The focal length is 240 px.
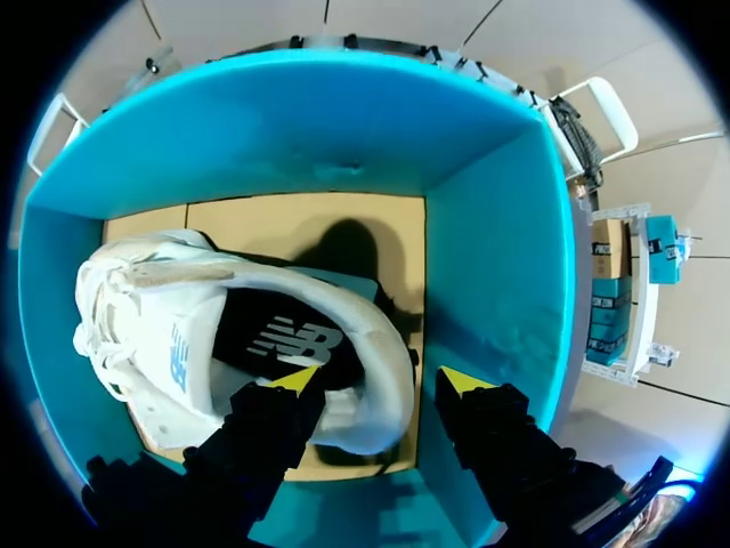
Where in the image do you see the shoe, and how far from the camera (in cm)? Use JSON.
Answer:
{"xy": [205, 331], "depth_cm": 7.3}

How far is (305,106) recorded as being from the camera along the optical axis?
0.072m

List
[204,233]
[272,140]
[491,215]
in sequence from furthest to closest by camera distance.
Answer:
[204,233] > [491,215] > [272,140]

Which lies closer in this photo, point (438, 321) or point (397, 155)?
point (397, 155)

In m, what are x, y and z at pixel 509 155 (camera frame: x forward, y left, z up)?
(0.094, -0.063, 0.061)

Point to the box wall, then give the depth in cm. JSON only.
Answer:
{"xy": [491, 263], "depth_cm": 11.9}

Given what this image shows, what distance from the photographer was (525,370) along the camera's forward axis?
0.298 ft

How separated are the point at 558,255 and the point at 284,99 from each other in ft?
0.393

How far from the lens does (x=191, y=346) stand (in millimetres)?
69

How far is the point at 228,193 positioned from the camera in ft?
0.495

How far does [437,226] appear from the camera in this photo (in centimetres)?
17.9

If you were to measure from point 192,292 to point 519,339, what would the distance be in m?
0.143

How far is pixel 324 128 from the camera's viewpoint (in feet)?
0.294

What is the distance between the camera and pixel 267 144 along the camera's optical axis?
0.313 feet

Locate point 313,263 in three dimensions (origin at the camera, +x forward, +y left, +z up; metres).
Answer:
(0.181, 0.053, 0.014)

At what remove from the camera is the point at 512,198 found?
0.097 meters

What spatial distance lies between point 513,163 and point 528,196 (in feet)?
0.064

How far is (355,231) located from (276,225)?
0.063 metres

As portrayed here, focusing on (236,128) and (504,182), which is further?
(504,182)
